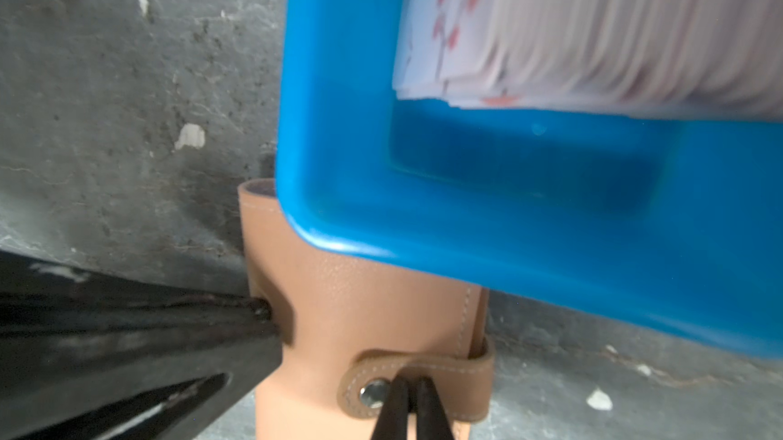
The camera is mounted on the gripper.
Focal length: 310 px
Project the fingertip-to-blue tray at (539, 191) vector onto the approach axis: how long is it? 0.6 in
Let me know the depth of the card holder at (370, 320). 3.4 in
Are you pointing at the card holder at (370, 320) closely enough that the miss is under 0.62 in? no
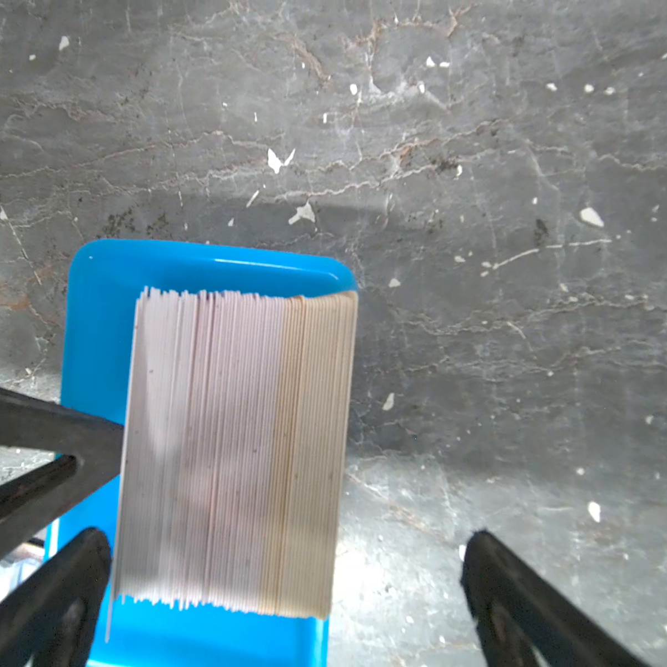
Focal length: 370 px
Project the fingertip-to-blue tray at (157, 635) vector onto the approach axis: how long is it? 0.4 in
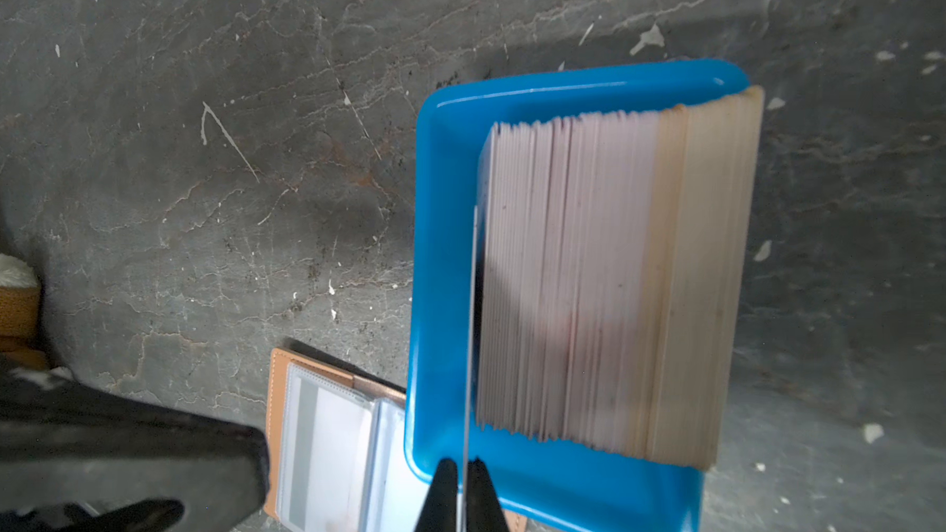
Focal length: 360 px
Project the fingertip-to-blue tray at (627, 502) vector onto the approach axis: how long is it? 0.4 in
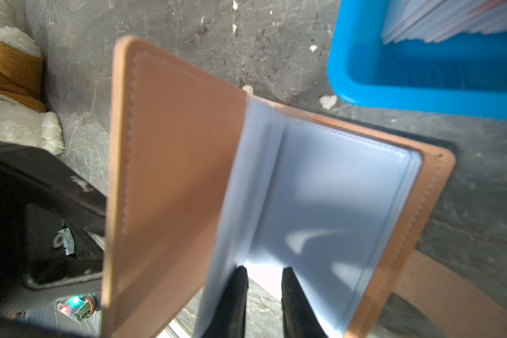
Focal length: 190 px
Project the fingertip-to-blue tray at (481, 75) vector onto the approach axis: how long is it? 0.6 in
